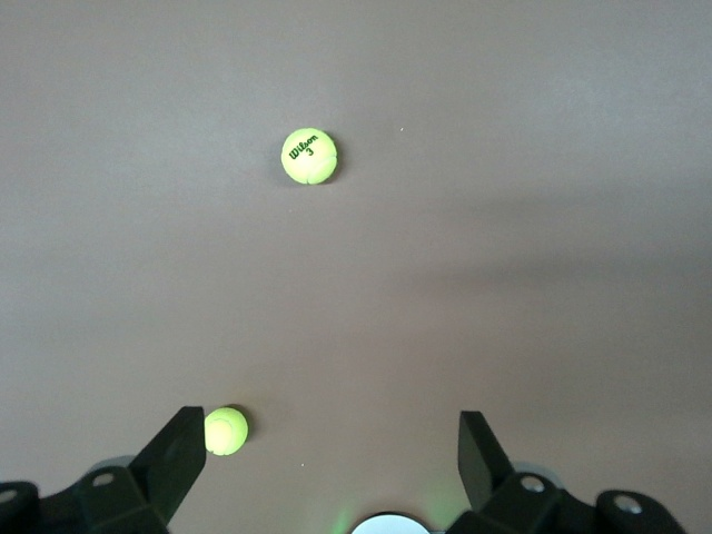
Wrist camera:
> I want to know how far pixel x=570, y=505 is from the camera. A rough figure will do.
about 4 inches
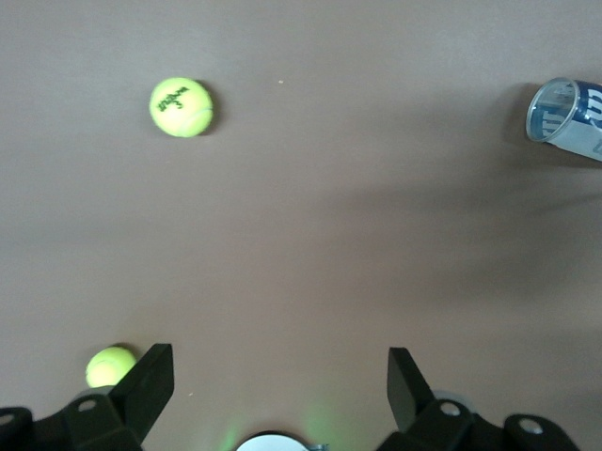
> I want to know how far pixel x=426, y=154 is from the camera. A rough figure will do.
about 19 inches
